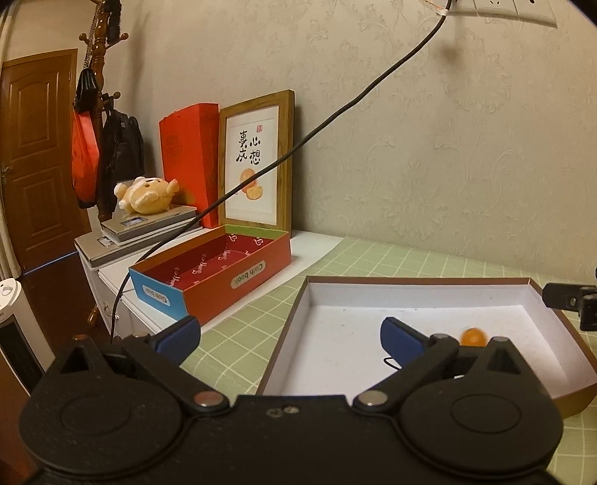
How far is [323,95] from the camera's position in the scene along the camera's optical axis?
0.547 metres

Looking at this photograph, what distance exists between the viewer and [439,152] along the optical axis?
0.450 m

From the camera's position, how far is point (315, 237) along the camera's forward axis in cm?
64.4

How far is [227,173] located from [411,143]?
1.587 ft

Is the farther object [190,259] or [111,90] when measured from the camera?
[111,90]

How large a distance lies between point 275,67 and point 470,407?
29.30 inches

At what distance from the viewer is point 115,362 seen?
0.077 meters

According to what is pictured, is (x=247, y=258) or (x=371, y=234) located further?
(x=371, y=234)

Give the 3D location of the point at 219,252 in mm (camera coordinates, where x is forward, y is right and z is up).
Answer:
(583, -156, 1)

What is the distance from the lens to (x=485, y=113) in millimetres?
364

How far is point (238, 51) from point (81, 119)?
0.689m

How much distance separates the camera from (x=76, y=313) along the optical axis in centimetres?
118.3

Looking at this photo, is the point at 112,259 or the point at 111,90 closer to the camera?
the point at 112,259

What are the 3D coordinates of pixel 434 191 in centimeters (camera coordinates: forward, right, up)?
(48.5, 27.6, 11.9)

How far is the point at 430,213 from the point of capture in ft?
1.655

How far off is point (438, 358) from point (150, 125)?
132.9 centimetres

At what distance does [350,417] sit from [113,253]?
716mm

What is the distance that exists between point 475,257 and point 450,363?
501 mm

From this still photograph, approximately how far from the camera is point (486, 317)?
0.297 meters

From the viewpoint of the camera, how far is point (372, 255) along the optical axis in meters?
0.501

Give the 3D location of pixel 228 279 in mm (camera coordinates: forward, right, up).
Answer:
(384, -91, -37)

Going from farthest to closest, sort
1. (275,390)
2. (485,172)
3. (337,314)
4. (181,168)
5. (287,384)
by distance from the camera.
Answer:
(181,168), (485,172), (337,314), (287,384), (275,390)

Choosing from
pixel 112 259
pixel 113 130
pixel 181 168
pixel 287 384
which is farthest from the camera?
pixel 113 130
